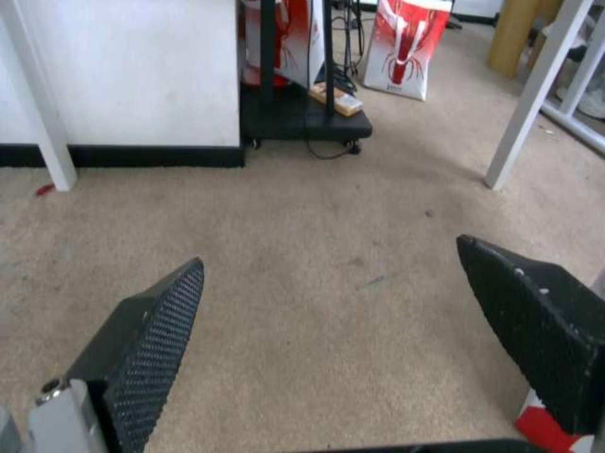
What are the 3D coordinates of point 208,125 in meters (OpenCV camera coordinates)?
(-0.255, -0.214, 0.816)

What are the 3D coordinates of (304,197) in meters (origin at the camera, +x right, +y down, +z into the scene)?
(0.004, -0.068, 0.828)

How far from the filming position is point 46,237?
641 millimetres

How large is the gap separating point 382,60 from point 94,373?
1.452m

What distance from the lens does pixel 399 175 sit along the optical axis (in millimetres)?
955

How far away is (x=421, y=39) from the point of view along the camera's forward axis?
1260mm

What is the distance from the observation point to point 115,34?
2.214 ft

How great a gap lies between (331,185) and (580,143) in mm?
1193

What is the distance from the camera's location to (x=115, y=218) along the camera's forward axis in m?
0.699

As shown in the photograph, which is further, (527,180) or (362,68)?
(362,68)

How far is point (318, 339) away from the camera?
558 millimetres

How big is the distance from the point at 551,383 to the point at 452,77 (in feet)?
6.243

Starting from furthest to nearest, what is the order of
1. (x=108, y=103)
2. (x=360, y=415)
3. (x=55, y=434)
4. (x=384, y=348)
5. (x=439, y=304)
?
1. (x=108, y=103)
2. (x=439, y=304)
3. (x=384, y=348)
4. (x=360, y=415)
5. (x=55, y=434)

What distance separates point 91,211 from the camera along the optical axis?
70.5 cm

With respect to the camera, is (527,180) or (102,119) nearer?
(102,119)

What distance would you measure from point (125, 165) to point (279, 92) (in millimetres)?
517

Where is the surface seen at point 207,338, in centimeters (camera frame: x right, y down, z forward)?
(-16.8, 14.1, 53.4)

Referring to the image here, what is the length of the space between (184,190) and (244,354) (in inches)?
16.22

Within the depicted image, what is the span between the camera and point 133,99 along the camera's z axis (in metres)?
0.748

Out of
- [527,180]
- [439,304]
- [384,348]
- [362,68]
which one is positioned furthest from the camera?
[362,68]

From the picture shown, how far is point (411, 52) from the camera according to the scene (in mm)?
1283

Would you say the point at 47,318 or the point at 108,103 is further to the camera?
the point at 108,103

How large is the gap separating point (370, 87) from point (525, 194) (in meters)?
0.724
